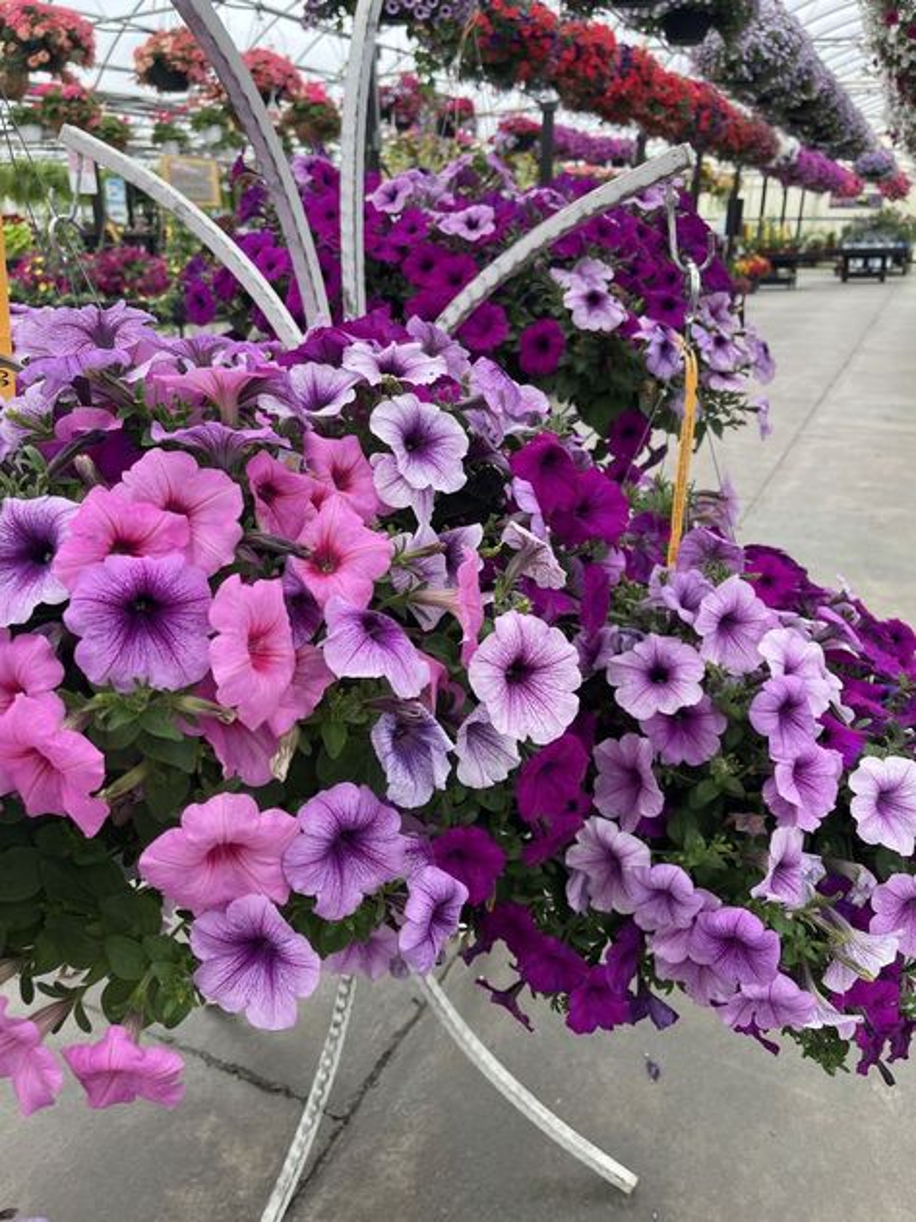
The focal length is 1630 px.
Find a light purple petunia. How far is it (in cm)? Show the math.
Position in the image: (142, 622)
Edge pixels: (66, 609), (206, 636)
Span in the image = √((206 - 66)² + (636 - 609)²) = 143 px
Actual span ≈ 6.6 cm
Distance from the camera = focal length · actual span / span in the image = 1630 · 6.6 / 143 = 75.2 cm
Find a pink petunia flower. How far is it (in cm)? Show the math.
Position in the image: (221, 855)
Edge pixels: (142, 874), (297, 831)
Span in the image = √((297 - 142)² + (874 - 831)²) = 161 px
Actual span ≈ 7.7 cm
Distance from the camera = focal length · actual span / span in the image = 1630 · 7.7 / 161 = 78.0 cm
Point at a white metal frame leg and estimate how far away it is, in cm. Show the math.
Position in the image: (521, 1093)
Edge pixels: (415, 982), (628, 1195)
Span in the image = √((628 - 415)² + (1195 - 982)²) = 301 px
Actual span ≈ 23.8 cm
Distance from the camera = focal length · actual span / span in the image = 1630 · 23.8 / 301 = 128.9 cm
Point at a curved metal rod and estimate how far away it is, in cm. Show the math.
Position in the image: (562, 229)
Edge pixels: (436, 320), (688, 146)
Span in the image = √((688 - 436)² + (320 - 146)²) = 306 px
Actual span ≈ 20.3 cm
Distance from the camera = focal length · actual span / span in the image = 1630 · 20.3 / 306 = 108.1 cm
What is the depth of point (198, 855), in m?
0.77
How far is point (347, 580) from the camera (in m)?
0.80
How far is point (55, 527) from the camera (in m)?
0.78
